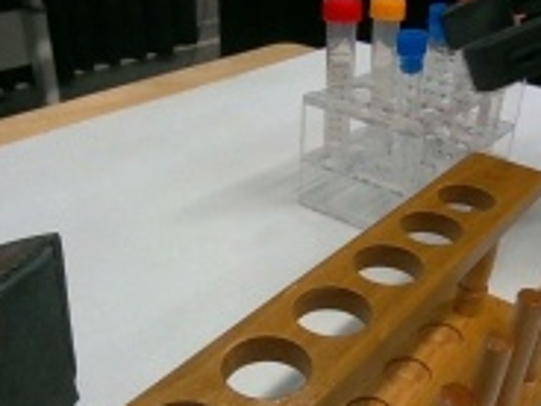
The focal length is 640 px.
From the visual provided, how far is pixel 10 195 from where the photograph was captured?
42.1 cm

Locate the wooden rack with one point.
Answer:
(348,325)

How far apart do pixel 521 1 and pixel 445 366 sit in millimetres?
215

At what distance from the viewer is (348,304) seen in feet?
0.62

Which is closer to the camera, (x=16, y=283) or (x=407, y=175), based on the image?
(x=16, y=283)

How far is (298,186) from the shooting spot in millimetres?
425

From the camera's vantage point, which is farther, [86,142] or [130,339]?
[86,142]

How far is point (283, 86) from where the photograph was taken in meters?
0.61

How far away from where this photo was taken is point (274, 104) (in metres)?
0.57

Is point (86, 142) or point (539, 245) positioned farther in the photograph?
point (86, 142)

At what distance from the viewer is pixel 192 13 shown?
9.444 feet

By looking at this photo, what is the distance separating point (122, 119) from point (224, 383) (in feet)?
1.35

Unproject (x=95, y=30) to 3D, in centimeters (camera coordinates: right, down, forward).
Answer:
(-66.2, -65.4, 254.1)

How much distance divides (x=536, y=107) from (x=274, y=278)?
36.3 centimetres

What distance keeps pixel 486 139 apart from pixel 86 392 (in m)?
0.31

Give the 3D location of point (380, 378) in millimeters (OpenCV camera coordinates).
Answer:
(44, 70, 248)

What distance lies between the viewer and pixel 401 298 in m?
0.18

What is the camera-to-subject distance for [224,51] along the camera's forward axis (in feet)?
5.69
